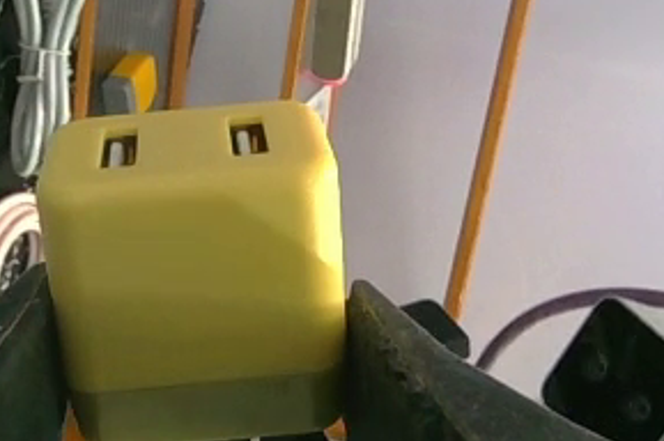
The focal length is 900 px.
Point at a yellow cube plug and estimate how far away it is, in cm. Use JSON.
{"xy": [194, 244], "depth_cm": 11.8}
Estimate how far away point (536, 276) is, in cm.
81.6
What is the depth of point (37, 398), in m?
0.092
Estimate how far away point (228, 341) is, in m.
0.124
